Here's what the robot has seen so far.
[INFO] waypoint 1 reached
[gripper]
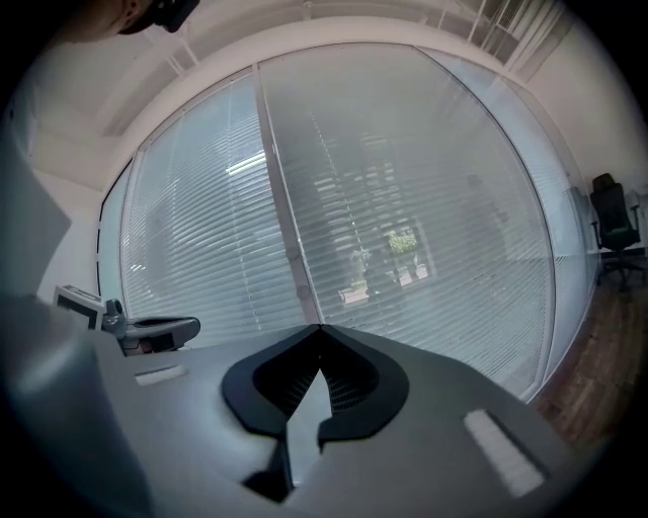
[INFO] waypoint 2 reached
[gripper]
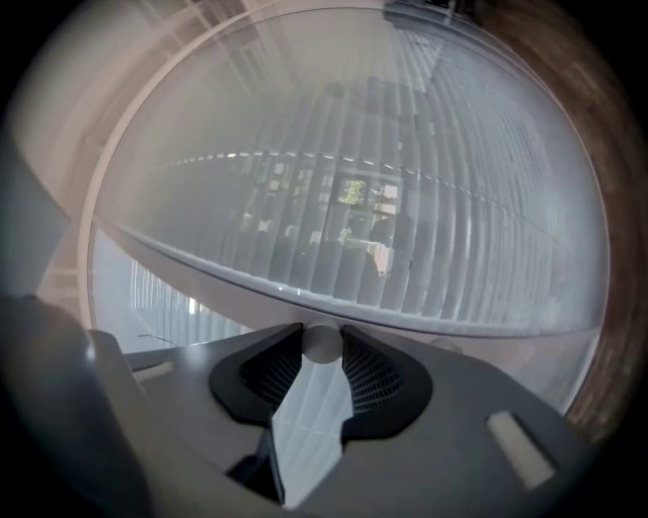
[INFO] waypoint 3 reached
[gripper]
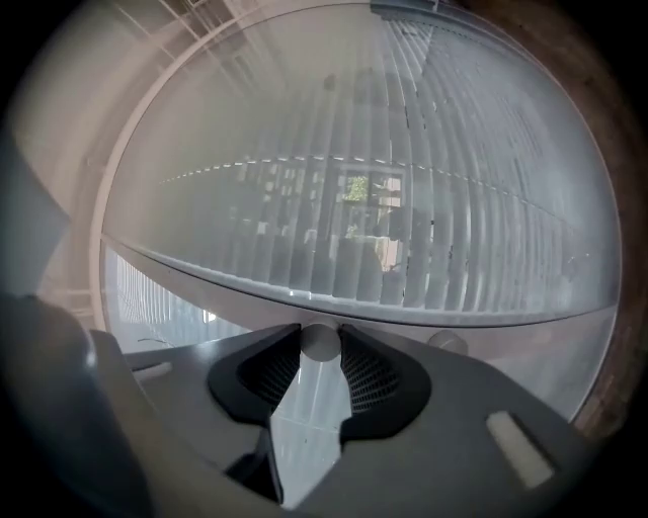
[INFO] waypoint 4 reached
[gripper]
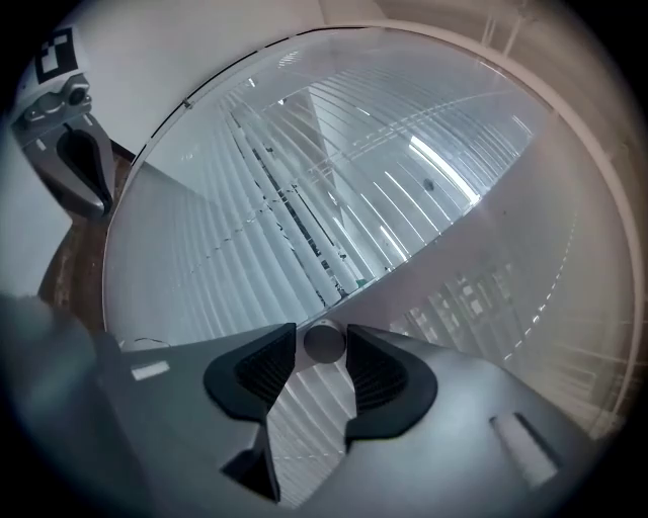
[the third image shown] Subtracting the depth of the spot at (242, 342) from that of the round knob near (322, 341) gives 34 millimeters.
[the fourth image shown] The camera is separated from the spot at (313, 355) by 103 millimeters.
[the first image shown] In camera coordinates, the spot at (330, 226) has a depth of 329 millimeters.
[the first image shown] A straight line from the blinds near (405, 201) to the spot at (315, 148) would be 259 millimeters long.
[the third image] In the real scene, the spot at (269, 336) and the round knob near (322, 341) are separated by 39 millimeters, point to point.
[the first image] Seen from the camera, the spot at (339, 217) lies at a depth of 327 millimeters.
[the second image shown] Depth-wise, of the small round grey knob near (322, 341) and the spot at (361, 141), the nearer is the small round grey knob near (322, 341).
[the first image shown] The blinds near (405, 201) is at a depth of 311 millimeters.
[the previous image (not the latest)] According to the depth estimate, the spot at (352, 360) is 82 millimeters from the camera.
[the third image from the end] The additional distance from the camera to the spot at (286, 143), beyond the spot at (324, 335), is 38 millimeters.
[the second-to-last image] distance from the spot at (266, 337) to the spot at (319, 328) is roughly 37 millimeters
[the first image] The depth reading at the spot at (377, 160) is 322 millimeters.
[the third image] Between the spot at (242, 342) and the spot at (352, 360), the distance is 64 millimeters.
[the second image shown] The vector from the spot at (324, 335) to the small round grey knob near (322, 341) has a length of 5 millimeters.
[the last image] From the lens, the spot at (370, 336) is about 75 millimeters away.
